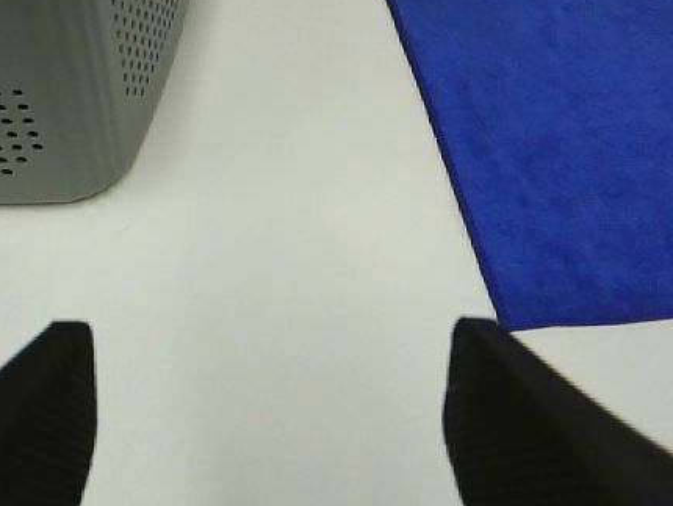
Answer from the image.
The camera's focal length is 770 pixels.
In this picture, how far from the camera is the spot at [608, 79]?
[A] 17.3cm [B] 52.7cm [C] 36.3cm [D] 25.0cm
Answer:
[B] 52.7cm
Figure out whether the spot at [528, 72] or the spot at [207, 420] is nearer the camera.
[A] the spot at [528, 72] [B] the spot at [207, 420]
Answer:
[B] the spot at [207, 420]
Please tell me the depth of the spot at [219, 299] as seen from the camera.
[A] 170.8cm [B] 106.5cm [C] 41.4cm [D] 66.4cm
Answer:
[C] 41.4cm
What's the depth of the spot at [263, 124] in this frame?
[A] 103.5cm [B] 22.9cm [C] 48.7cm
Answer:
[C] 48.7cm
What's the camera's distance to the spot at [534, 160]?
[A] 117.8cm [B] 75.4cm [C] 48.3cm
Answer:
[C] 48.3cm
